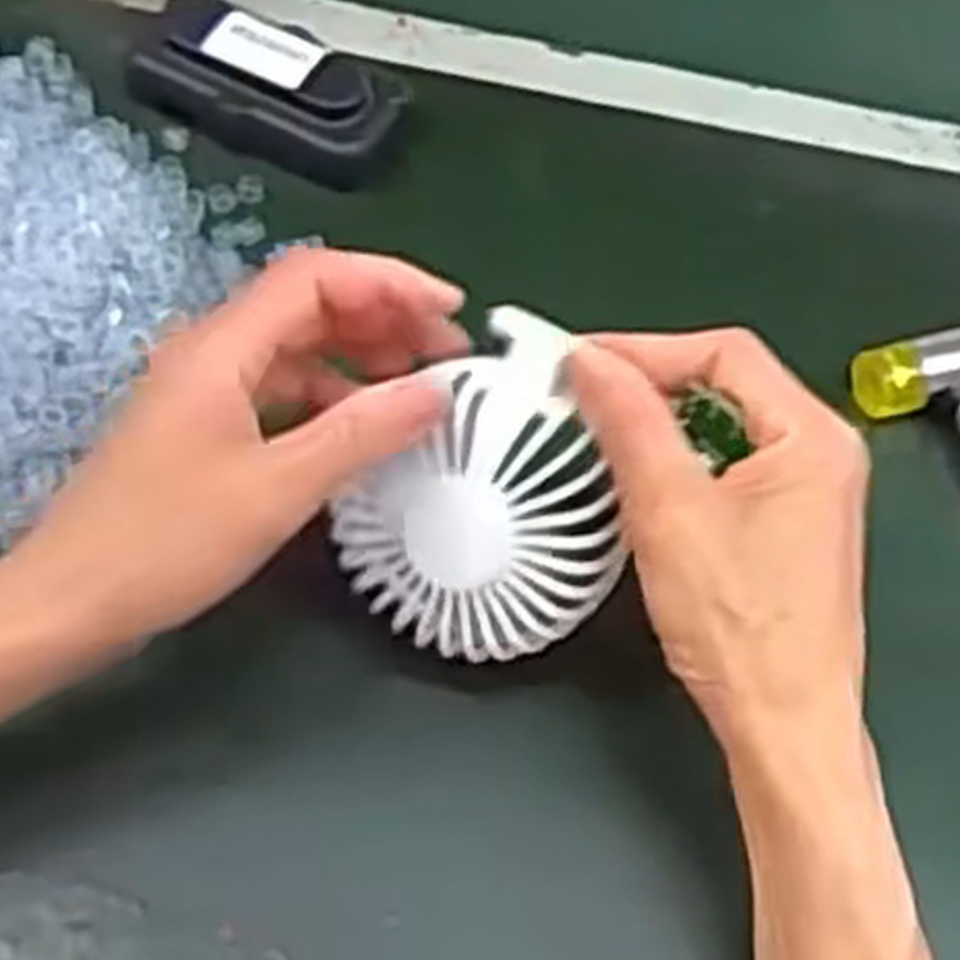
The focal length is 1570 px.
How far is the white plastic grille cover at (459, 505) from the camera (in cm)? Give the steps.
Edges: (570, 334), (369, 609)
Actual size: about 10.1 cm
Size in pixels = sqrt((570 - 369)^2 + (609 - 334)^2) = 341 px
Distance from the camera = focal length * actual size / size in pixels = 1570 * 10.1 / 341 = 46.5 cm
